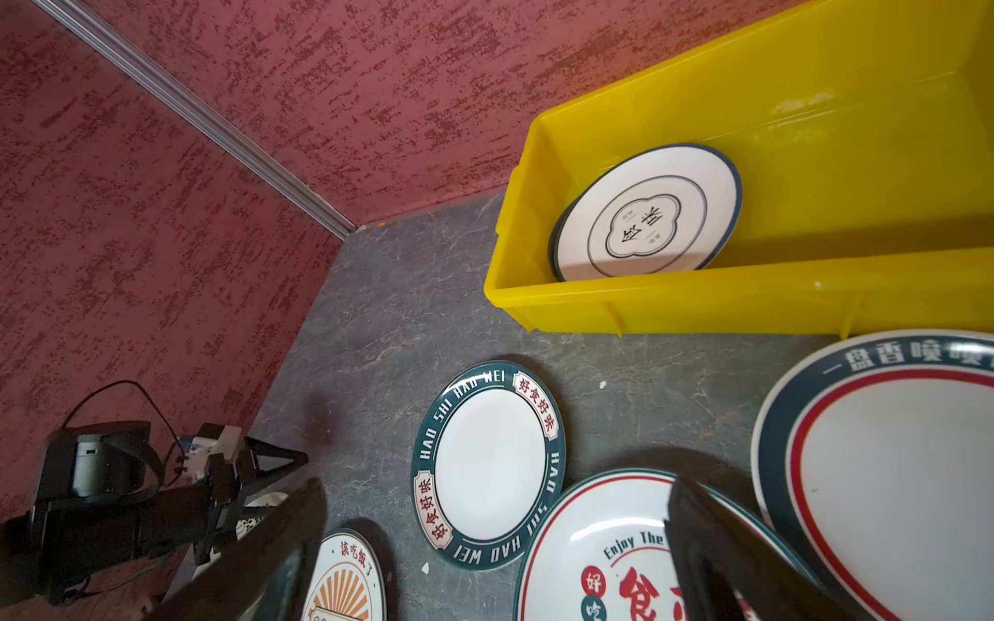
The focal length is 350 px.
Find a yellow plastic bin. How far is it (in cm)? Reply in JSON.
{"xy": [840, 98], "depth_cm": 31.5}
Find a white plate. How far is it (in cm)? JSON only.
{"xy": [654, 218], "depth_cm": 34.9}
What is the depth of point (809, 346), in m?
0.258
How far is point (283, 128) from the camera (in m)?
0.644
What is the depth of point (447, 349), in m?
0.471
